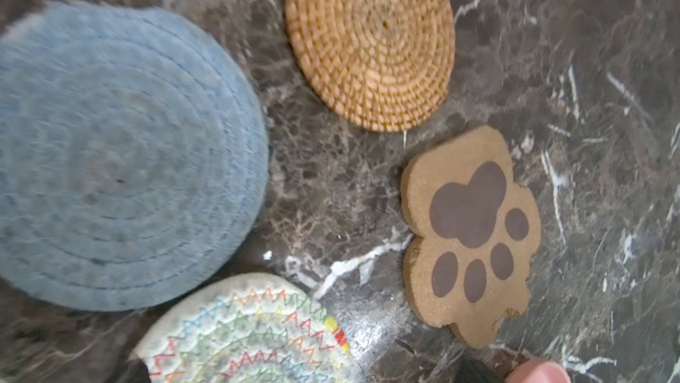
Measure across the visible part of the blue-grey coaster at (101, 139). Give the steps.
Physical size: about 10.2 cm
Opposite edges: (89, 309), (112, 7)
Apparent size = sqrt((112 - 89)^2 + (309 - 7)^2) = 303 px
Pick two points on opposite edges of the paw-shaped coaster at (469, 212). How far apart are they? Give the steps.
Physical size: about 12.2 cm
Opposite edges: (467, 133), (476, 347)
Apparent size = sqrt((476 - 467)^2 + (347 - 133)^2) = 214 px
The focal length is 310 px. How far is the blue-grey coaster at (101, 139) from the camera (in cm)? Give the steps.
Depth = focal length * physical size / apparent size = 310 * 10.2 / 303 = 10.4 cm
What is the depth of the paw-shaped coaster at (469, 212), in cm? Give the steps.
Depth = focal length * physical size / apparent size = 310 * 12.2 / 214 = 17.7 cm
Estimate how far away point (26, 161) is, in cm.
10.3
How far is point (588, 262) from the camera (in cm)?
25.1
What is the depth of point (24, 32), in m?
0.10
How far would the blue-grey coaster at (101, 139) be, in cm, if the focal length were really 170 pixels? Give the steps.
Depth = focal length * physical size / apparent size = 170 * 10.2 / 303 = 5.7 cm
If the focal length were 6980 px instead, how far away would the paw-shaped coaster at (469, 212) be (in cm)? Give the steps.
Depth = focal length * physical size / apparent size = 6980 * 12.2 / 214 = 397.9 cm
